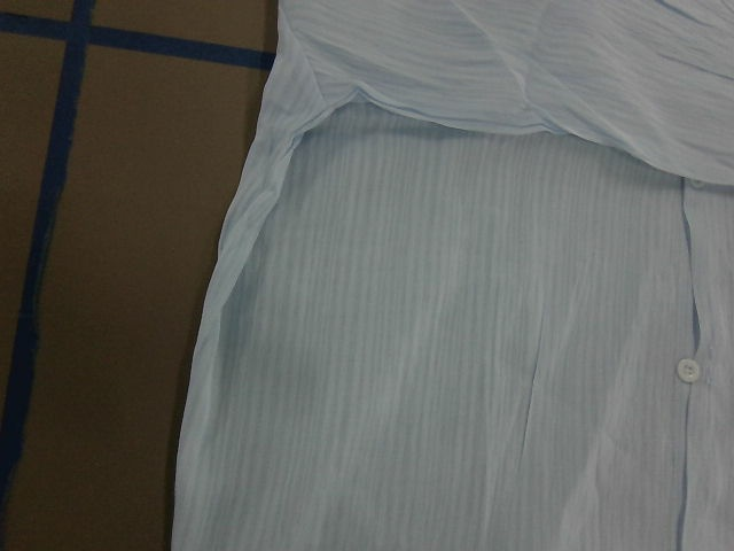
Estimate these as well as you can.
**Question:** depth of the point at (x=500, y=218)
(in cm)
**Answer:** 28cm.

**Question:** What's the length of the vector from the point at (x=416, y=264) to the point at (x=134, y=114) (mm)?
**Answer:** About 151mm.

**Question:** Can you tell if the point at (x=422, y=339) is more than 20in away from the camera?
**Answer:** no

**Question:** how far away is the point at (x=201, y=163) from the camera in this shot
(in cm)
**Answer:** I'd estimate 25cm.

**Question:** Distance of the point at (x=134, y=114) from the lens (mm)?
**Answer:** 250mm, roughly.

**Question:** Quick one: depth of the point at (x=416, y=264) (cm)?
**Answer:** About 26cm.

